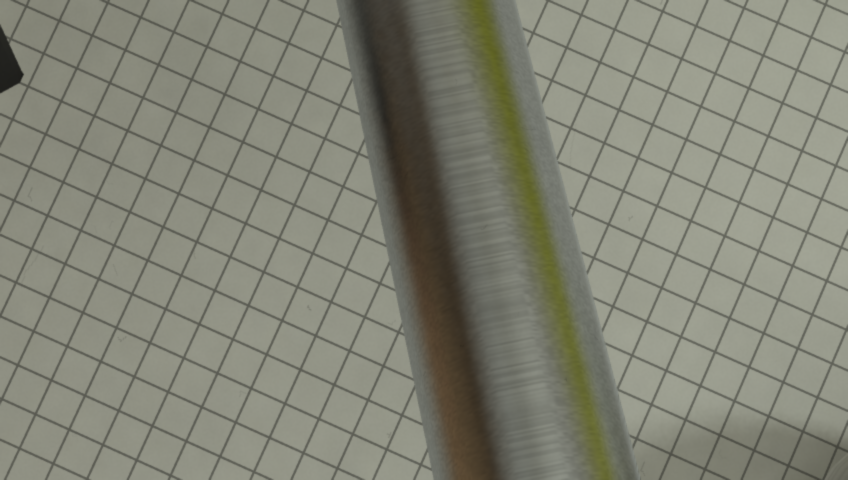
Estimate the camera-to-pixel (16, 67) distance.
532 mm
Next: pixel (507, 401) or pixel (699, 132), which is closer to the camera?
pixel (507, 401)
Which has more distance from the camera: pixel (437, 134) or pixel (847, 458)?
pixel (847, 458)
